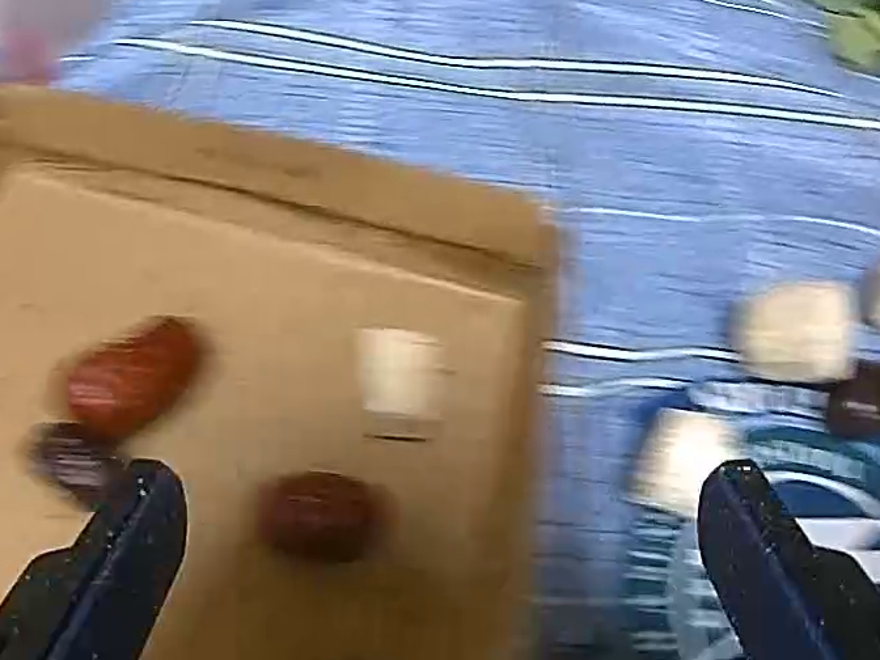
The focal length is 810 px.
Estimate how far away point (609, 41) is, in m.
0.360
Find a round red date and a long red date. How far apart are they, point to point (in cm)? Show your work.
Round red date: pixel (318, 513), depth: about 18.5 cm
Long red date: pixel (134, 372), depth: about 19.6 cm
Offset across the image: about 5.9 cm
Depth offset = 19.6 - 18.5 = 1.1 cm
Straight-line distance = sqrt(offset across the image^2 + depth offset^2) = sqrt(5.9^2 + 1.1^2) = 6.0 cm
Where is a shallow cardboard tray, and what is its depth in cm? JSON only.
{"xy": [237, 169], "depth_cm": 26.4}
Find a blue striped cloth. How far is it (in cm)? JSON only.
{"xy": [644, 102], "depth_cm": 35.0}
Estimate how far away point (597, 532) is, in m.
0.210
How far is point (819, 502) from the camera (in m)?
0.221
